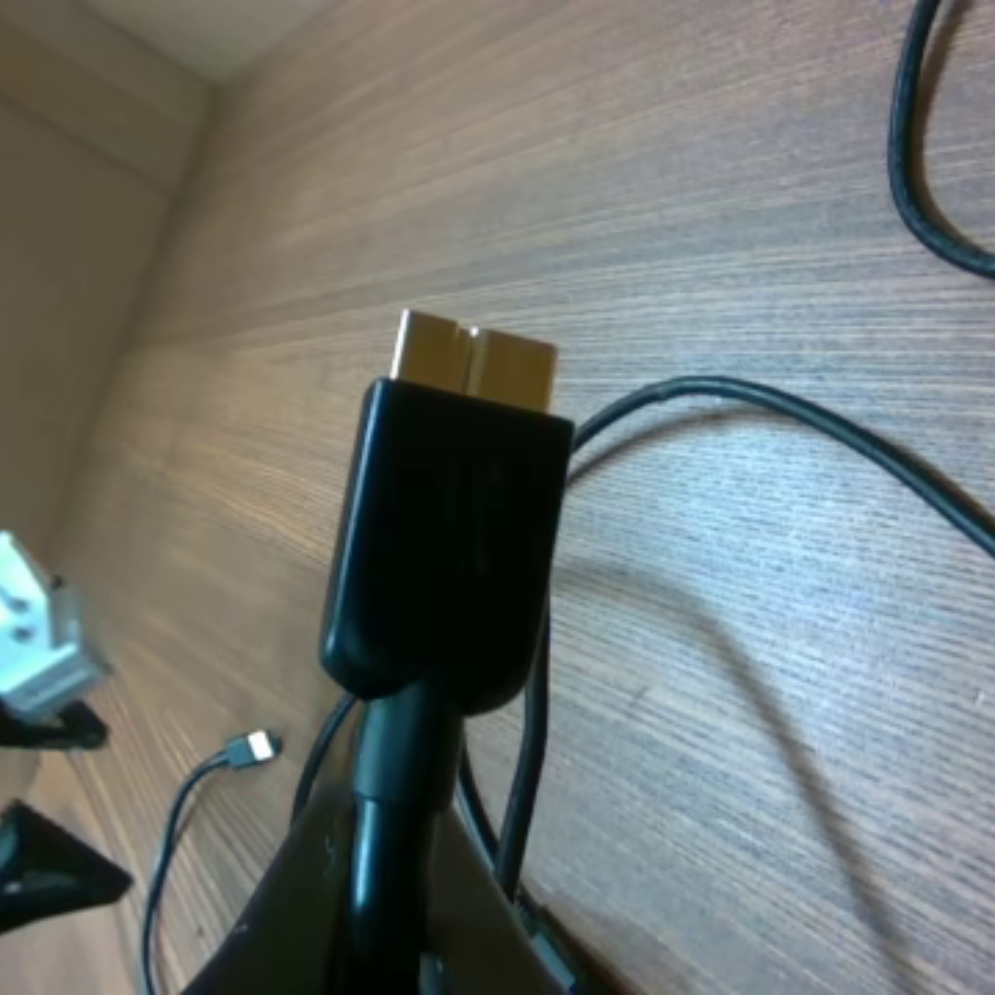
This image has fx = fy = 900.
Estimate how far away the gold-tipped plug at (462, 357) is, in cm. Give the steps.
Real size ~ 1.5 cm
Edges: (399, 343), (552, 379)
Apparent size = sqrt((552 - 399)**2 + (379 - 343)**2) = 157 px
Depth = focal length * real size / apparent size = 900 * 1.5 / 157 = 8.6 cm
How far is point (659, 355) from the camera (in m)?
0.297
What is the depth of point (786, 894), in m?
0.212
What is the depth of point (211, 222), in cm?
75.3
